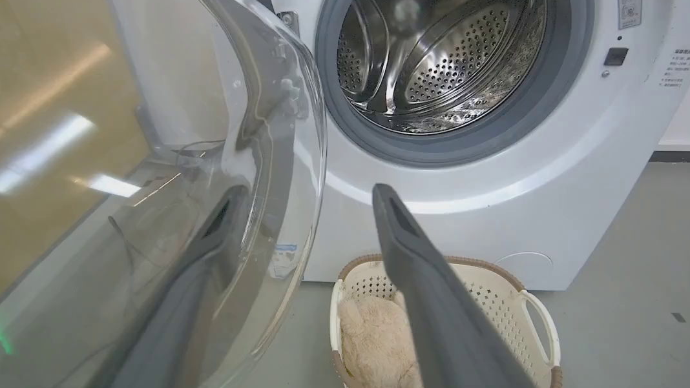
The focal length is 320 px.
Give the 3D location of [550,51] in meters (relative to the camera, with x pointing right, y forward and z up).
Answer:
(0.266, 0.413, 0.185)

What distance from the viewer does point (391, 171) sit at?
0.52 m

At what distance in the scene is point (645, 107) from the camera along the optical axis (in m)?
0.41

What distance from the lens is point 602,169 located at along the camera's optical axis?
477 mm

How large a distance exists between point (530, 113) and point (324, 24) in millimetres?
305

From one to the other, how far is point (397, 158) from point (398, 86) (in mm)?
356

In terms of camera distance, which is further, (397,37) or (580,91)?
(397,37)

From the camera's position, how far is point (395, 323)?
1.663 feet

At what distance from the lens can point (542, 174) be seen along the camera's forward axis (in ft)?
1.63

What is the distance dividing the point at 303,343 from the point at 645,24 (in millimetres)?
693

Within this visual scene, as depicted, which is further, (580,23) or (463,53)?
(463,53)

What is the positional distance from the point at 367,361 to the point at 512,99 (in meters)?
0.44

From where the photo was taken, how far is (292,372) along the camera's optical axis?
57.0 cm

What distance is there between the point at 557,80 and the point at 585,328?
0.49 metres

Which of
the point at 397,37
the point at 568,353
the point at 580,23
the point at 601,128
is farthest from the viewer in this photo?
the point at 397,37

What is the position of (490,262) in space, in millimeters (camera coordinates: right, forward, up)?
(266, 609, -126)

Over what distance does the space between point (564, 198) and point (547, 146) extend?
0.10 m

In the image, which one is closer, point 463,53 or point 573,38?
point 573,38

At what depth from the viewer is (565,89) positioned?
0.42 meters

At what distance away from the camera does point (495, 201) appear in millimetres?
523

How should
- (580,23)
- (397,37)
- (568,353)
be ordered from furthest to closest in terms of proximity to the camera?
1. (397,37)
2. (568,353)
3. (580,23)

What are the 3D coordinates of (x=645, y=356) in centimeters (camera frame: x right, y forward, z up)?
(53.3, 58.8, -28.9)

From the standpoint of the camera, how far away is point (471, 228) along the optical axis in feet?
1.83
